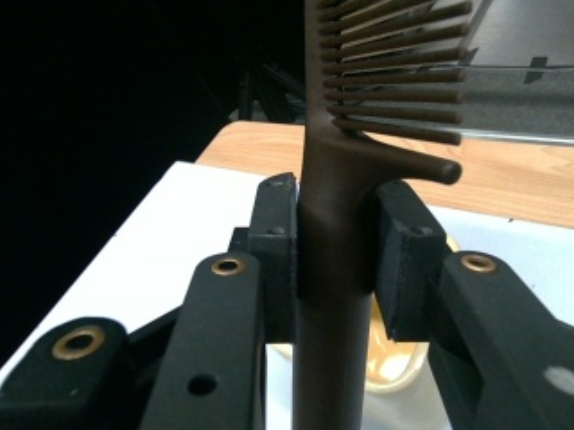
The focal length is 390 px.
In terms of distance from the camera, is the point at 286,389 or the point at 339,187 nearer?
the point at 339,187

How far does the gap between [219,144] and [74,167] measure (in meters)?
0.58

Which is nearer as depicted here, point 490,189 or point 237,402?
point 237,402

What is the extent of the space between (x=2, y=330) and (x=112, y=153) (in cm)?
47.2

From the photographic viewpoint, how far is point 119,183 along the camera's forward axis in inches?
41.56

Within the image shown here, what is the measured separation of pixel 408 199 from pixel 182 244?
1.151 feet

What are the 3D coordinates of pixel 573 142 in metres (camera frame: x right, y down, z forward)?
(0.838, -0.213, 1.100)

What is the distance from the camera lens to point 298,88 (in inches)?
55.36

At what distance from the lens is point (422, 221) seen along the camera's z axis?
8.2 cm

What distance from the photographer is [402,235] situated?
77 millimetres

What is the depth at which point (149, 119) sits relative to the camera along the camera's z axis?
1.10m

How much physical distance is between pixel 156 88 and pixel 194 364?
116.9 centimetres

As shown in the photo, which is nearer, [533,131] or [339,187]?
[339,187]

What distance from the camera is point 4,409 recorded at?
0.162 ft

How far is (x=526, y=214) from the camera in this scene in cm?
30.9

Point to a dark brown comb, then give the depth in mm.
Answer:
[345, 223], 89 mm

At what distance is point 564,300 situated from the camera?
0.24m

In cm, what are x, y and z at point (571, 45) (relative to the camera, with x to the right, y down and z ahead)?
(99.8, -59.6, 131.7)
